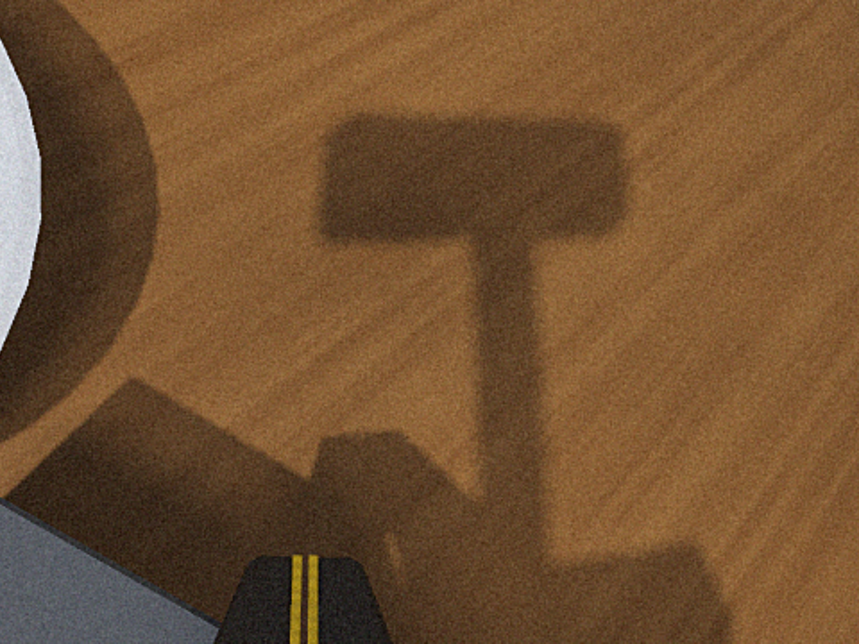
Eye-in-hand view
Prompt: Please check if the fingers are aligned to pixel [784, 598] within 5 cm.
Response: No

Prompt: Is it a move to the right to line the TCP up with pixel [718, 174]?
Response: Yes

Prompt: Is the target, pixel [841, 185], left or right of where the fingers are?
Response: right

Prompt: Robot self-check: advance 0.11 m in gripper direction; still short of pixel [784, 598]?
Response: No

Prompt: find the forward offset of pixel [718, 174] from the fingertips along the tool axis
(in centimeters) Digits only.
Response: 16.9

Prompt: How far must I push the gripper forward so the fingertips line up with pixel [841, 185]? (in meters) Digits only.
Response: 0.186

